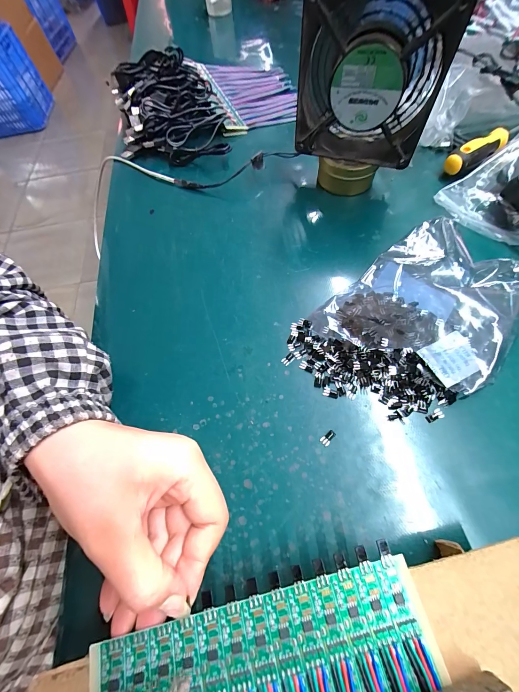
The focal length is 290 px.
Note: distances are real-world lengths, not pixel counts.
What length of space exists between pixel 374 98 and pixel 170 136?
24.8cm

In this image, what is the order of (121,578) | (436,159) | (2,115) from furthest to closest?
(2,115) > (436,159) > (121,578)

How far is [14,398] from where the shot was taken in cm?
16.3

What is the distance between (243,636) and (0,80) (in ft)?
9.333

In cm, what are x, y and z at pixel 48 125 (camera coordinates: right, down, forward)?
(-145.8, -151.9, 197.6)

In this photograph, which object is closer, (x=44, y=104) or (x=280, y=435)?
(x=280, y=435)

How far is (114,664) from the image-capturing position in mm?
139

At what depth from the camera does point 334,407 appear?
0.737 ft

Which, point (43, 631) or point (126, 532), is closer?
point (126, 532)

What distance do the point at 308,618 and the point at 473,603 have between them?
8.3 centimetres

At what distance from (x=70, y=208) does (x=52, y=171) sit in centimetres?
60.3

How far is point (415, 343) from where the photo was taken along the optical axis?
233mm

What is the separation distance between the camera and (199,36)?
2.040 ft

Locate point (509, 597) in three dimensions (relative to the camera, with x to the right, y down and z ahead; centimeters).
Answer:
(12.6, 12.6, 14.4)

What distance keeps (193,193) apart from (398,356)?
293 millimetres

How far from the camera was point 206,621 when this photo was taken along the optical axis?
0.475 feet

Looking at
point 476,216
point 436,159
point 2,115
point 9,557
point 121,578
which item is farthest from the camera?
point 2,115

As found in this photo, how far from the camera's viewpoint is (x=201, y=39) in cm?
62.3

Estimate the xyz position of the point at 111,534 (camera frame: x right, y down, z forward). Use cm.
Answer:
(-6.9, 8.8, 13.3)

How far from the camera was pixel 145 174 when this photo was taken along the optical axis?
14.00 inches

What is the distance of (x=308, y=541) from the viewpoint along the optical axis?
0.187m

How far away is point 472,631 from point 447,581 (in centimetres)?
2.0
